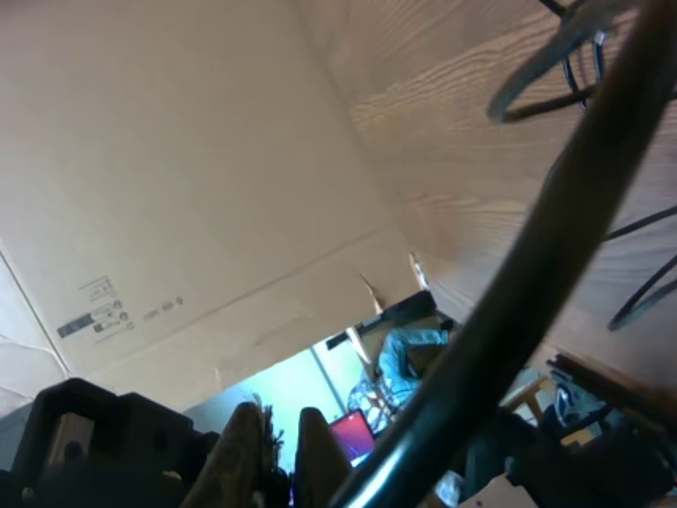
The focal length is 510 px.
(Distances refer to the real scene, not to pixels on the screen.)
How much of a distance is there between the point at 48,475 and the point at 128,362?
0.81m

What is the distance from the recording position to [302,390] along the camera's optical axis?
13.204 ft

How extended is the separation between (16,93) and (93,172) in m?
0.17

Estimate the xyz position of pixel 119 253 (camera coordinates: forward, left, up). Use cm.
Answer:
(84.8, 37.7, 0.1)

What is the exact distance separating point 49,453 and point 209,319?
786mm

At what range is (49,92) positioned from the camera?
0.79 meters

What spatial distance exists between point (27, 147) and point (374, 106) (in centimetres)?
56.7

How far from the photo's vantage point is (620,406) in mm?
515

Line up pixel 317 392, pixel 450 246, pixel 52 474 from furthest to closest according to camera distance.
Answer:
pixel 317 392 → pixel 450 246 → pixel 52 474

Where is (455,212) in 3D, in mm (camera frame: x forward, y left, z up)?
(711, -156, 57)

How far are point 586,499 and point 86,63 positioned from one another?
0.88 m

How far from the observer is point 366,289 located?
990mm

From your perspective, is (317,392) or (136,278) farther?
(317,392)

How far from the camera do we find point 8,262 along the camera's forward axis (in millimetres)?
809

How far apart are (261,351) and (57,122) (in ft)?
1.73

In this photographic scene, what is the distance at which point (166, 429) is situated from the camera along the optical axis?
16.6cm

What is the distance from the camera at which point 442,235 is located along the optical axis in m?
0.80

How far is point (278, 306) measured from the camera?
939mm

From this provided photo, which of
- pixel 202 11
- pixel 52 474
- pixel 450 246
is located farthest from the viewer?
pixel 202 11

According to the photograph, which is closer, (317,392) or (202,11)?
(202,11)

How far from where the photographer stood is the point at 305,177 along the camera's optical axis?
36.40 inches

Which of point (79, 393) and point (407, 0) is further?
point (407, 0)

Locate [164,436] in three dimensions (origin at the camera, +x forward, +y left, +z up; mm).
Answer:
(165, 57, -60)
